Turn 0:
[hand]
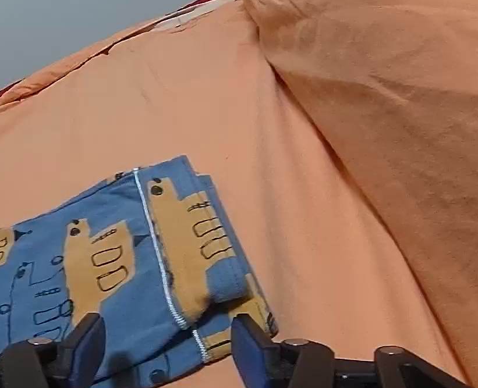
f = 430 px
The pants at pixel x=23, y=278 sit 9 inches from the camera.
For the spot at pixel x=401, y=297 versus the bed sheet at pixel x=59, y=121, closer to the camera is the spot at pixel x=401, y=297.
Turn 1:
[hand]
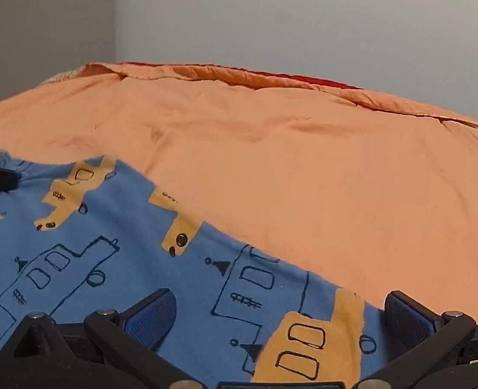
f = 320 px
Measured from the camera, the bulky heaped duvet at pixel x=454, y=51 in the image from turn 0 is 5 inches away.
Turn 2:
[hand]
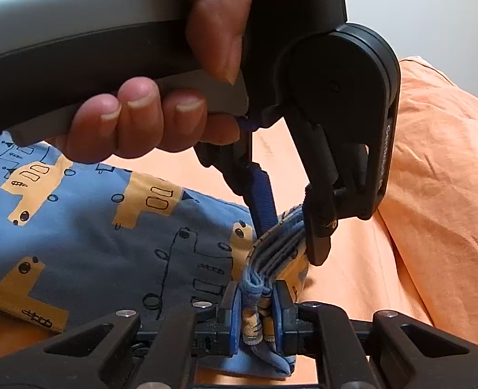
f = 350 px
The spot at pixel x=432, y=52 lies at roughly 59 inches from the camera.
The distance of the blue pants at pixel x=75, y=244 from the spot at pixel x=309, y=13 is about 7 inches.
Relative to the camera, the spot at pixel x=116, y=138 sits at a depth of 4 inches.
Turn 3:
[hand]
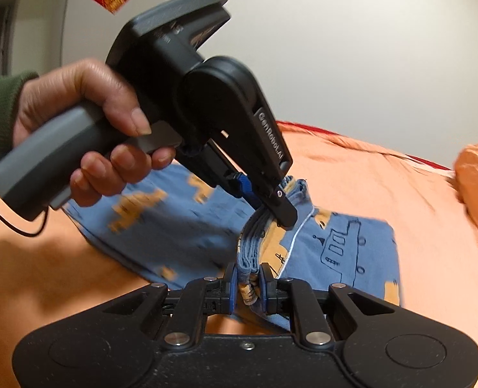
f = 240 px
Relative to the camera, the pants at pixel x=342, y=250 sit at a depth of 9 inches.
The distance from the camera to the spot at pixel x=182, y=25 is 4 inches.
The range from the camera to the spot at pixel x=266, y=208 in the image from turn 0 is 8 inches.
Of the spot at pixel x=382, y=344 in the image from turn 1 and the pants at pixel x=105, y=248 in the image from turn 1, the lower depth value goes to the spot at pixel x=382, y=344 in the image from turn 1.
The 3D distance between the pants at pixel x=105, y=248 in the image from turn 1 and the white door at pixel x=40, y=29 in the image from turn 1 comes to 67 inches.
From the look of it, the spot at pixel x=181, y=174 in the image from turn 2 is 12 inches from the camera.
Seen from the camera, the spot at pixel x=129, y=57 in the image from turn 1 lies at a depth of 59 inches.
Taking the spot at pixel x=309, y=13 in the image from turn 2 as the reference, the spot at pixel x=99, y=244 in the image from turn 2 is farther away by 4 inches.
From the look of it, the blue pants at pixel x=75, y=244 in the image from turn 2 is 7 inches from the camera.
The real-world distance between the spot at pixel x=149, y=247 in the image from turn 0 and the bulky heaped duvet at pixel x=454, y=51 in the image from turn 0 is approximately 6 inches.
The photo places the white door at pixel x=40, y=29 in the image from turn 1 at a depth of 50 inches.
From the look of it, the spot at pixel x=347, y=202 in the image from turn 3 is 13 inches from the camera.
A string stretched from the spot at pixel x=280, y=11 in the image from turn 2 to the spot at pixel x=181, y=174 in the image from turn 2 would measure 9 inches.
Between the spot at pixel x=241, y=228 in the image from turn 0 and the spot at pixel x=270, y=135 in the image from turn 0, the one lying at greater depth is the spot at pixel x=270, y=135 in the image from turn 0.
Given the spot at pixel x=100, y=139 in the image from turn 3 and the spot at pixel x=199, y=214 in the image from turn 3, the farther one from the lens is the spot at pixel x=199, y=214 in the image from turn 3.
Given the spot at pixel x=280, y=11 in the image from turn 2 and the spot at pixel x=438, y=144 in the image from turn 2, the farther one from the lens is the spot at pixel x=438, y=144 in the image from turn 2.
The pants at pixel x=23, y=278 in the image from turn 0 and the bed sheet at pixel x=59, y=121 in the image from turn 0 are 10 inches apart.
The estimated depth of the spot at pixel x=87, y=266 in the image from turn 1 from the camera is 6 inches.
